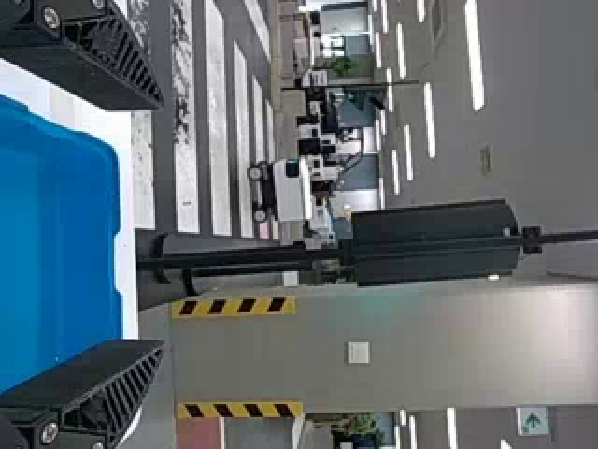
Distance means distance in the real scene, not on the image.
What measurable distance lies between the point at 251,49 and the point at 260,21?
1.094 metres

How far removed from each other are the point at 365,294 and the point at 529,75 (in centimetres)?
241.1

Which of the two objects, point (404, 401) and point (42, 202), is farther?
point (404, 401)

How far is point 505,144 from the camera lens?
387.3 centimetres

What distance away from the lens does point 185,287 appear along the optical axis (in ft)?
9.429

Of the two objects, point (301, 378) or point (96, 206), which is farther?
point (301, 378)

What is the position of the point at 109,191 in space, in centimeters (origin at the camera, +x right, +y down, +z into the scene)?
(-26.1, -4.5, 56.6)

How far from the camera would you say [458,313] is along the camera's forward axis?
7.814 ft

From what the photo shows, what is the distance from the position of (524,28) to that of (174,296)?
3.541 m

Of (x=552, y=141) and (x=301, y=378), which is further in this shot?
(x=552, y=141)

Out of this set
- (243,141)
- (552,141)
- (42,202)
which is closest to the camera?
(42,202)

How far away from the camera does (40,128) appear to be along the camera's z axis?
1.457 ft

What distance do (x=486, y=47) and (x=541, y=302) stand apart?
309.1 centimetres

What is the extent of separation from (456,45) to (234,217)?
3.787 meters

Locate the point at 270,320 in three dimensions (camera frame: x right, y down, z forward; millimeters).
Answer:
(-177, 593, 2514)

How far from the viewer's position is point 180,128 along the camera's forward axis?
2.932 metres

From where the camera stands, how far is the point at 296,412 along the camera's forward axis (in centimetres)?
247.4

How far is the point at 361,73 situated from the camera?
8158 mm

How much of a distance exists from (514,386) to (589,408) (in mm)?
812

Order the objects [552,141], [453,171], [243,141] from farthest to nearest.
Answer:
[453,171]
[243,141]
[552,141]

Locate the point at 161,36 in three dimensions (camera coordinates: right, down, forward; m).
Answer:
(-0.909, -1.247, 2.699)

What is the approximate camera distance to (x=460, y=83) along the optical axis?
5.274 m

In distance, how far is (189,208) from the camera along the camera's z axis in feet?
9.961
